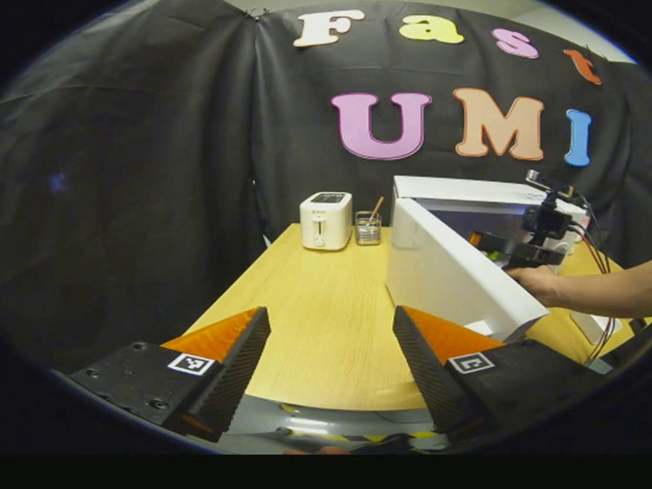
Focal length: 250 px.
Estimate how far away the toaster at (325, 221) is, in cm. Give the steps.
True span ≈ 14.3 cm
Endpoints: (300, 221), (351, 221)
Span in the image = 351 − 300 = 51 px
Depth = focal length × true span ÷ span in the image = 250 × 14.3 ÷ 51 = 70.1 cm
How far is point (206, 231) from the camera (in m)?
0.723
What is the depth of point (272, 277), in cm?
58.3
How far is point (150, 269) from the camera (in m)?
0.529
